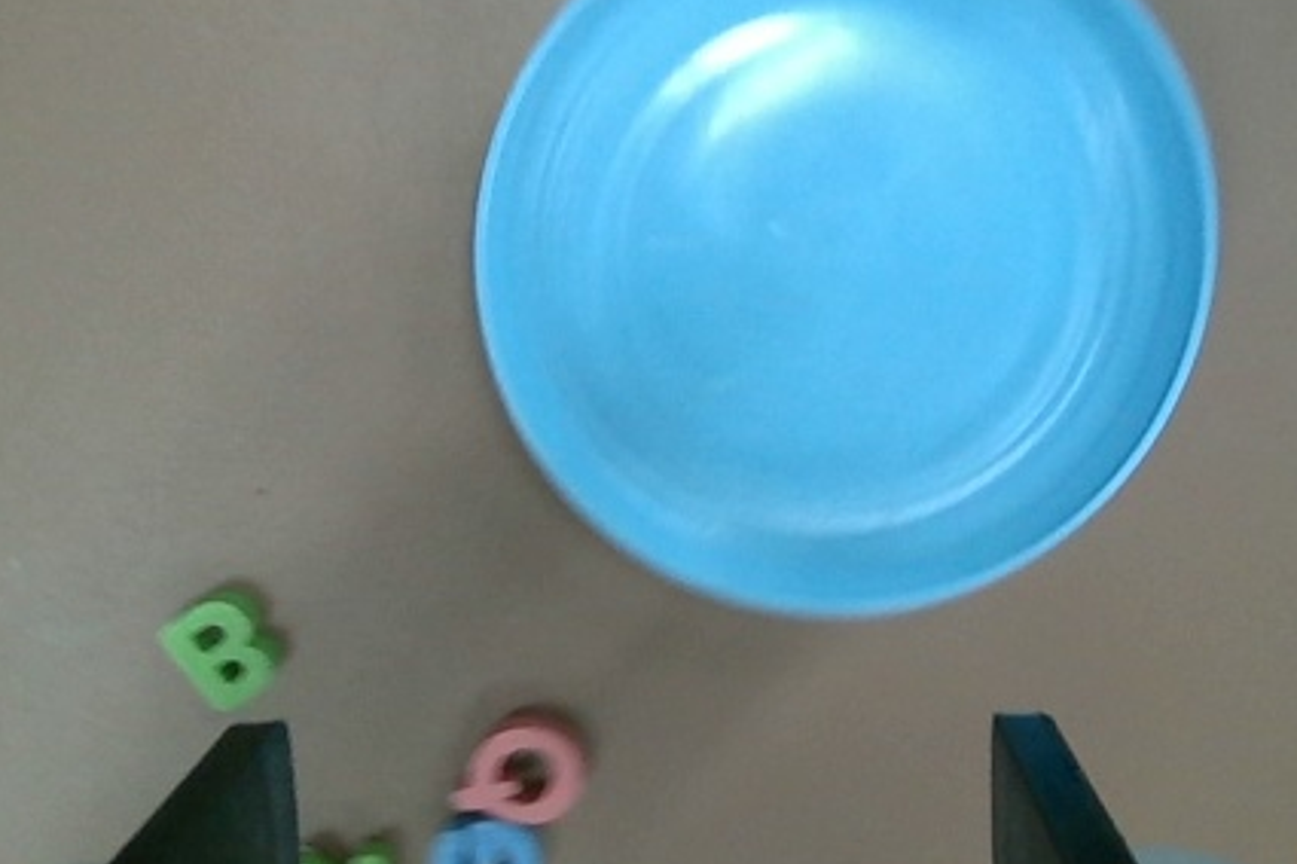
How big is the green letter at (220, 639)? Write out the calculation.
Real size ≈ 3.1 cm
Edge pixels: (198, 606), (257, 695)
Size in pixels = √((257 − 198)² + (695 − 606)²) = 107 px
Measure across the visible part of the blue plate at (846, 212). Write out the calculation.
Real size ≈ 19.5 cm
Edge pixels: (477, 241), (1216, 241)
Size in pixels = 1216 − 477 = 739 px
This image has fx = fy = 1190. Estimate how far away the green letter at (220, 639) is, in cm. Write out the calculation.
Distance from the camera = focal length × real size ÷ size in pixels = 1190 × 3.1 ÷ 107 = 34.5 cm
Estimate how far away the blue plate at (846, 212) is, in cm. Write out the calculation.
Distance from the camera = focal length × real size ÷ size in pixels = 1190 × 19.5 ÷ 739 = 31.4 cm
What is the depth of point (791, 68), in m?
0.324
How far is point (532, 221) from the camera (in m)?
0.318
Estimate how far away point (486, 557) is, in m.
0.348
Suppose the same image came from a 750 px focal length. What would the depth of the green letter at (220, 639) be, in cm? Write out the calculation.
Distance from the camera = focal length × real size ÷ size in pixels = 750 × 3.1 ÷ 107 = 21.7 cm
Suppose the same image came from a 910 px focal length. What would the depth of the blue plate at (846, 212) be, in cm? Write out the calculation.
Distance from the camera = focal length × real size ÷ size in pixels = 910 × 19.5 ÷ 739 = 24.0 cm
